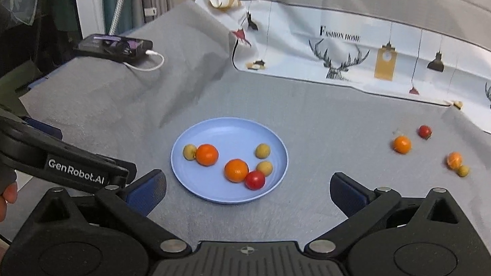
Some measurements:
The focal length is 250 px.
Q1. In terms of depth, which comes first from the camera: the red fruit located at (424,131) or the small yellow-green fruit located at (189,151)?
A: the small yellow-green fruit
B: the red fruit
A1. A

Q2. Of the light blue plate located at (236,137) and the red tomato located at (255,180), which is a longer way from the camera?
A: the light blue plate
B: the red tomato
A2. A

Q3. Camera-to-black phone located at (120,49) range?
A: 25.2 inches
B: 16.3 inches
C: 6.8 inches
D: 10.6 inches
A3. B

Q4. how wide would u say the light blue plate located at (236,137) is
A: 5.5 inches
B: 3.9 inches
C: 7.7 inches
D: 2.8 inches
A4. C

